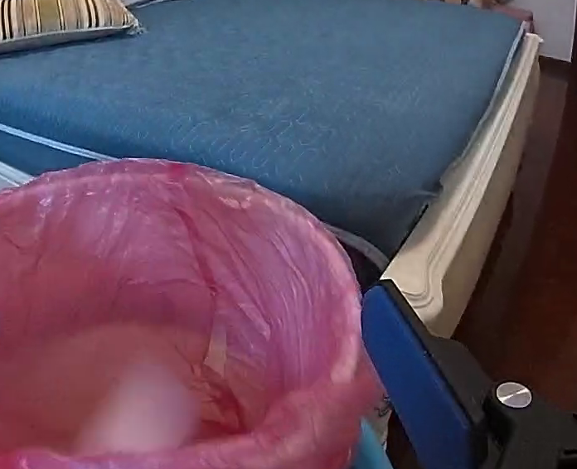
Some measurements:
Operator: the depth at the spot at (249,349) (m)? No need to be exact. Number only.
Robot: 0.32
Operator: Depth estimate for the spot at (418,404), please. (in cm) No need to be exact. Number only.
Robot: 9
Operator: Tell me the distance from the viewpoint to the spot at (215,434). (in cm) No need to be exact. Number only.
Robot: 32
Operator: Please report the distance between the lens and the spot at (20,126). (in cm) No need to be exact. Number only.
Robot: 90
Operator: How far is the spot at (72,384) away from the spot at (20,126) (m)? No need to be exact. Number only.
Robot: 0.76
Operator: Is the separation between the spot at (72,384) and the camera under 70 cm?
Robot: yes
